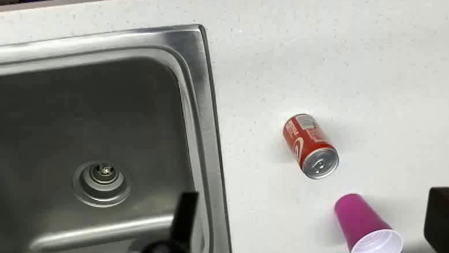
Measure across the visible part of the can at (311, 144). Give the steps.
Physical size ≈ 5.3 cm
Endpoints: (295, 155), (325, 135)
Apparent size = √((325 − 295)² + (155 − 135)²) = 36 px
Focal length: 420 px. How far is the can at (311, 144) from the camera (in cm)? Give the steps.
Distance = focal length × physical size / apparent size = 420 × 5.3 / 36 = 61.8 cm
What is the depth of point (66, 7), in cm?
50.8
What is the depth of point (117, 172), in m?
0.84
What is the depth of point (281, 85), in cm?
63.1
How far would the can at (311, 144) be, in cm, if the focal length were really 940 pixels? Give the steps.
Distance = focal length × physical size / apparent size = 940 × 5.3 / 36 = 138.4 cm
